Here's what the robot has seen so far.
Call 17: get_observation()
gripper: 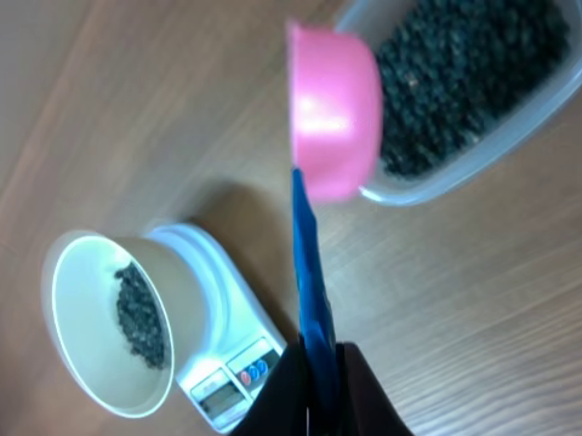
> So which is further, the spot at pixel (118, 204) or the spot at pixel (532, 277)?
Of the pair the spot at pixel (118, 204) and the spot at pixel (532, 277), the one farther out is the spot at pixel (118, 204).
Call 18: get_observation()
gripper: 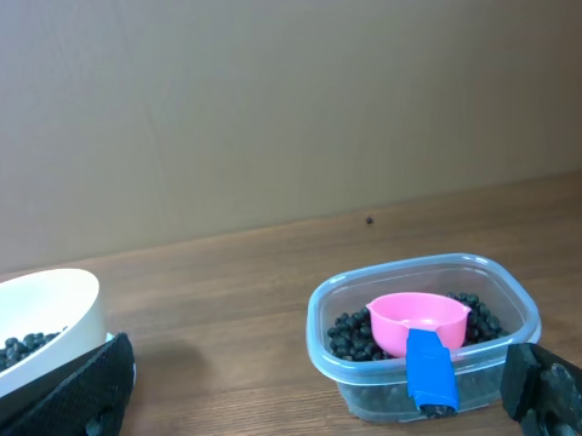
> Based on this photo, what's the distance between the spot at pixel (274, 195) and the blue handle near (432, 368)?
In the real scene, the spot at pixel (274, 195) and the blue handle near (432, 368) are separated by 0.454 m, point to point.
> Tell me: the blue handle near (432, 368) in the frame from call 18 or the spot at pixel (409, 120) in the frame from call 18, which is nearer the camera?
In the comparison between the blue handle near (432, 368) in the frame from call 18 and the spot at pixel (409, 120) in the frame from call 18, the closer to the camera is the blue handle near (432, 368) in the frame from call 18.
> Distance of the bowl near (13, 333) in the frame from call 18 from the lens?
The z-distance from the camera to the bowl near (13, 333) in the frame from call 18 is 0.402 m.
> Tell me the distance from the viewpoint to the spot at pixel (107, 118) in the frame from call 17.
Along the camera's viewing axis, the spot at pixel (107, 118) in the frame from call 17 is 0.479 m out.
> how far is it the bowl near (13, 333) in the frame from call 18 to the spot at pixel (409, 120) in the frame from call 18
The real-world distance between the bowl near (13, 333) in the frame from call 18 and the spot at pixel (409, 120) in the frame from call 18 is approximately 0.542 m.
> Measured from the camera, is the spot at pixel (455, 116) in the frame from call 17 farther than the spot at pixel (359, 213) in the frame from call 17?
No
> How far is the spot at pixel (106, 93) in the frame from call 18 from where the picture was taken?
The spot at pixel (106, 93) in the frame from call 18 is at a depth of 0.574 m.
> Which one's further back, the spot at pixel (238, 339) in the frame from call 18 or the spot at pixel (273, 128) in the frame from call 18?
Between the spot at pixel (238, 339) in the frame from call 18 and the spot at pixel (273, 128) in the frame from call 18, the one lying at greater depth is the spot at pixel (273, 128) in the frame from call 18.
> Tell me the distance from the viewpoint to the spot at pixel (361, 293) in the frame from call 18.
The distance from the camera to the spot at pixel (361, 293) in the frame from call 18 is 0.340 m.
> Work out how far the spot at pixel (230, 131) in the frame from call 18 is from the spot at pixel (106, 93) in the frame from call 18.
From the spot at pixel (230, 131) in the frame from call 18 to the spot at pixel (106, 93) in the frame from call 18 it is 0.178 m.
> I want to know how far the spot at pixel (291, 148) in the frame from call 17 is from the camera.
The camera is separated from the spot at pixel (291, 148) in the frame from call 17 by 0.352 m.
